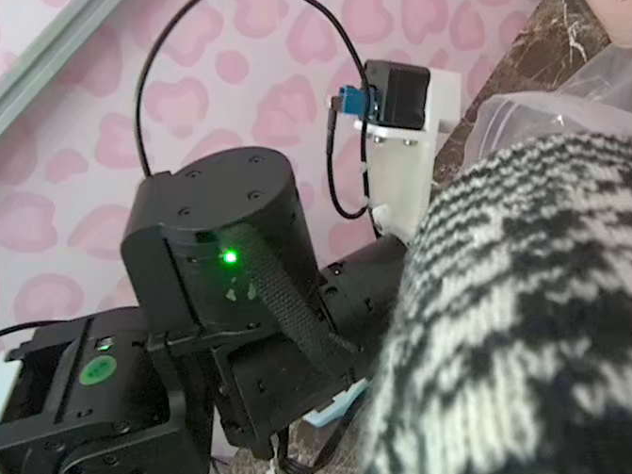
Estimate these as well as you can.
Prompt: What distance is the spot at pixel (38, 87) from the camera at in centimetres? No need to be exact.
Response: It's about 64 centimetres away.

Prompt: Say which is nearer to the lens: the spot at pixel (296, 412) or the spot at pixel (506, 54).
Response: I'd say the spot at pixel (296, 412).

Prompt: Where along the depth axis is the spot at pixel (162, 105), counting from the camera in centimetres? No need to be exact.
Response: Looks like 72 centimetres.

